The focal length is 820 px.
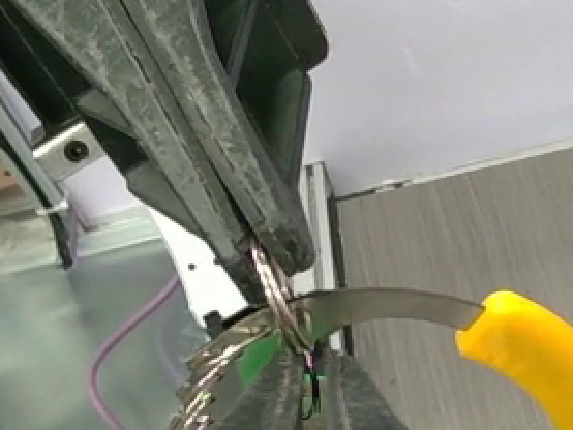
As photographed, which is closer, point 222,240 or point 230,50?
point 222,240

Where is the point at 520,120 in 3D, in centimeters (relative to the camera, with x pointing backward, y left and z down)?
(-86.2, -24.9, -9.9)

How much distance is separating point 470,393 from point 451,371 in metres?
0.03

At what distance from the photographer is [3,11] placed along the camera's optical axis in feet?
0.60

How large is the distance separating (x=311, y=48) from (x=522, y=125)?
2.317 feet

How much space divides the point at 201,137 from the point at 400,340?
1.907 ft

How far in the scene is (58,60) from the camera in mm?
187

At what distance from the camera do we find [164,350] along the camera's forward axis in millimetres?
771

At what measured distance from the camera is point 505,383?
639mm

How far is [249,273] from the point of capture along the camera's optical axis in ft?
0.46

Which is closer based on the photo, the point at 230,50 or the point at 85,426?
the point at 230,50

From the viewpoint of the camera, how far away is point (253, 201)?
13.8 centimetres

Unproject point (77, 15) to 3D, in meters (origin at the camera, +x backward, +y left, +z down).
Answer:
(-0.152, 0.038, -0.036)

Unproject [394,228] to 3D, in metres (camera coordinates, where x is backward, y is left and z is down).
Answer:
(-0.801, -0.107, 0.014)

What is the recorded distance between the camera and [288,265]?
0.456 ft

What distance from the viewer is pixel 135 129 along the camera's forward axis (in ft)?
0.48

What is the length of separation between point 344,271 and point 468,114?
0.735ft

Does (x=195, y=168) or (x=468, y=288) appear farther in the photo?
(x=468, y=288)

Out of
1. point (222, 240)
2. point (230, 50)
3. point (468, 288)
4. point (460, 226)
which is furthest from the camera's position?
point (460, 226)

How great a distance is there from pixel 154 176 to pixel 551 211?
62.9cm

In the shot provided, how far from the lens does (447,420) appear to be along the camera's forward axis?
630 mm

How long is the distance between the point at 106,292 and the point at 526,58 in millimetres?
490

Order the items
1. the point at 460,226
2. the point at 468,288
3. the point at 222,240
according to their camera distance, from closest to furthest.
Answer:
the point at 222,240, the point at 468,288, the point at 460,226
